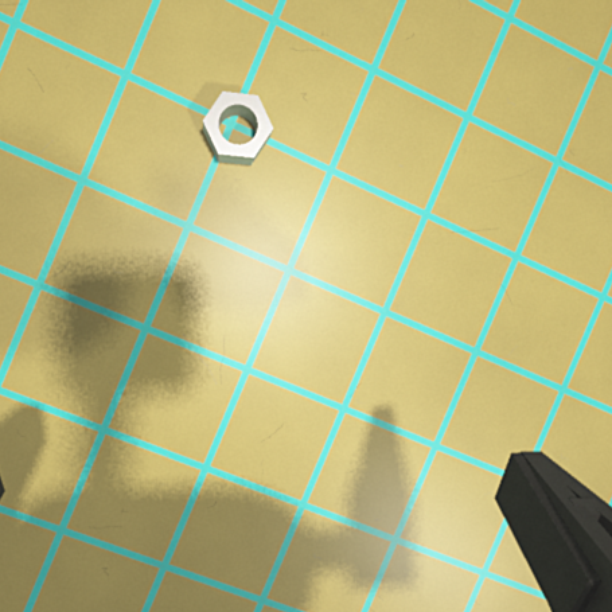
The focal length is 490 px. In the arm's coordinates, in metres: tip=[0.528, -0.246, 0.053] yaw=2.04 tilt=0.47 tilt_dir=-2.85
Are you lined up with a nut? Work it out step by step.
Nut: at (241, 109)
Going straight down, the gripper lands at: (236, 402)
Gap right in the image ≈ 0.000 m
Gap up in the image ≈ 0.097 m
Image right, in the arm's axes = (cos(yaw), sin(yaw)) = (cos(2.04), sin(2.04)) = (-0.452, 0.892)
Image up, in the arm's axes = (-sin(yaw), cos(yaw)) = (-0.892, -0.452)
Move = gap right × image right + gap up × image up = 0.000 × (-0.452, 0.892) + 0.097 × (-0.892, -0.452) = (-0.087, -0.044) m
Goal = tip + move = (0.528, -0.246) + (-0.087, -0.044) = (0.441, -0.290) m
Distance to move = √((-0.087)² + (-0.044)²) = 0.097 m
Lined up (within 0.02 m)? 0.097 ≥ 0.02, so no
